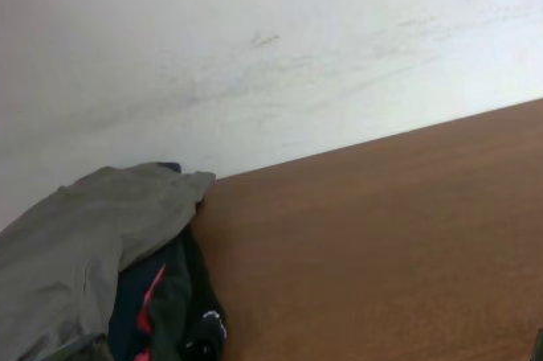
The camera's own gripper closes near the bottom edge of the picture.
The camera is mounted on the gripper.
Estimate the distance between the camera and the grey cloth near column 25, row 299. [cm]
32.3 centimeters
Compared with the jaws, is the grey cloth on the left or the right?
left
